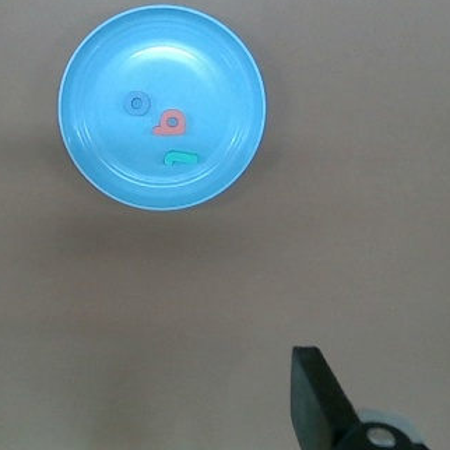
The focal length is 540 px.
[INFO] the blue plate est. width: 19.6 centimeters.
